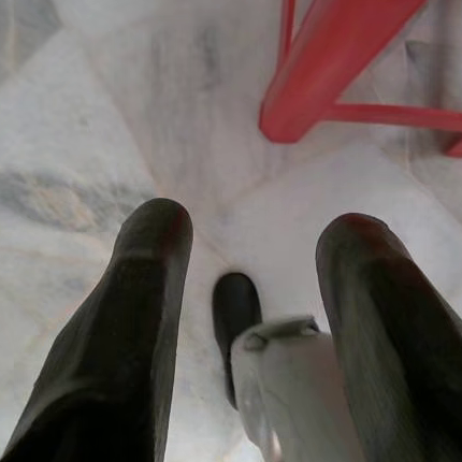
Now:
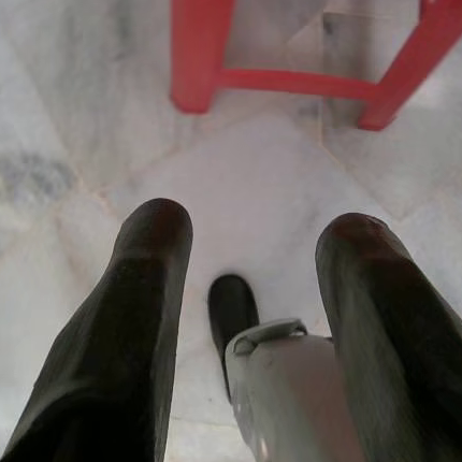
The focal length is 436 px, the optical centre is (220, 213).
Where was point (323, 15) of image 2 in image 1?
[407, 43]
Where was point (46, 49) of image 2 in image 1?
[132, 81]
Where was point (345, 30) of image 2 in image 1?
[428, 59]
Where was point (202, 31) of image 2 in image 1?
[337, 70]
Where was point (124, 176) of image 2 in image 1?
[214, 207]
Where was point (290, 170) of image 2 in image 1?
[380, 198]
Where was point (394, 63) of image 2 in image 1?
out of view
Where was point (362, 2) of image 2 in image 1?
[444, 31]
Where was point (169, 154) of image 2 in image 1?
[259, 184]
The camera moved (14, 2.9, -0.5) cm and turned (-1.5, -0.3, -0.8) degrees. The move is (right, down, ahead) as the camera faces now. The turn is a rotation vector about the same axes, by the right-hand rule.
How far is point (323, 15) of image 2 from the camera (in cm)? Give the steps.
Match in image 1: (407, 43)
Lens distortion: small
Corrected for the turn = (407, 43) rotated by (1.5, 0.3, 0.8) degrees = (414, 32)
Parallax in x = 414 - 323 = 91 px
Pixels from centre = 414 - 220 = 194 px
Depth = (focal length × move right - pixels from centre × move ahead) / parallax = (436 × 14 - 194 × (-0.5)) / 91 = (6104 - (-97)) / 91 = 6201 / 91 = 68.1 cm
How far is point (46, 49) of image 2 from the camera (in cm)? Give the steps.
Match in image 1: (132, 81)
Lens distortion: small
Corrected for the turn = (132, 81) rotated by (1.5, 0.3, 0.8) degrees = (136, 67)
Parallax in x = 136 - 46 = 90 px
Pixels from centre = 136 - 220 = -84 px
Depth = (focal length × move right - pixels from centre × move ahead) / parallax = (436 × 14 - (-84) × (-0.5)) / 90 = (6104 - 42) / 90 = 6062 / 90 = 67.4 cm
